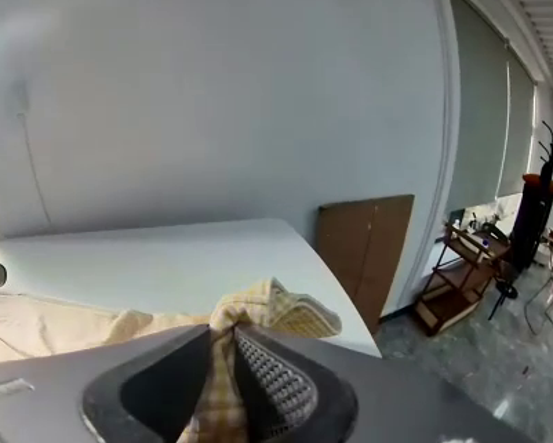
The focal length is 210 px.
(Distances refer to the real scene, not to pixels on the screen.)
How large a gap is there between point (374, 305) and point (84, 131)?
1686mm

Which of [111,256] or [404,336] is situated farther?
[404,336]

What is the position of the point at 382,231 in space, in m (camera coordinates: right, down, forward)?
(0.535, 0.047, 1.034)

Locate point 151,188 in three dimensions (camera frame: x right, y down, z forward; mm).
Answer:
(-410, -114, 599)

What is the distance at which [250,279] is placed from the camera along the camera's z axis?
38.0cm

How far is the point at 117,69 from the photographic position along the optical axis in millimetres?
427

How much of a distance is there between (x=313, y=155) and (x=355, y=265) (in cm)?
59.2

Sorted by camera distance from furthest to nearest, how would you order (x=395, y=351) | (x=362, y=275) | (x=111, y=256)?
1. (x=395, y=351)
2. (x=362, y=275)
3. (x=111, y=256)

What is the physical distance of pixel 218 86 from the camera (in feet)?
1.85

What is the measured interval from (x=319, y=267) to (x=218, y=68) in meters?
0.63

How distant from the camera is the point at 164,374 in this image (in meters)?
0.07

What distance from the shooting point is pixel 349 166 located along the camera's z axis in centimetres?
84.4

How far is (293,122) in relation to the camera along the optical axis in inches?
27.40

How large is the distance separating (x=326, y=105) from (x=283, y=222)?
464 mm

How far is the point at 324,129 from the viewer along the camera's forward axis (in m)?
0.75

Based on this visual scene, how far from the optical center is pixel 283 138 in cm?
70.5

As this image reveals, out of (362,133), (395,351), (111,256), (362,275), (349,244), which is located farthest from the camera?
(395,351)

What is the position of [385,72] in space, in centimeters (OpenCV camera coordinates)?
(48.2, -60.6, 74.9)

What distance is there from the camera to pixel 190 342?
85 mm

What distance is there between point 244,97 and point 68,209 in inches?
29.05

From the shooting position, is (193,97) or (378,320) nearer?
(193,97)

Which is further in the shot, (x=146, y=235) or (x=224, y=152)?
(x=224, y=152)

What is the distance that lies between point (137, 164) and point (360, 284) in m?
1.19
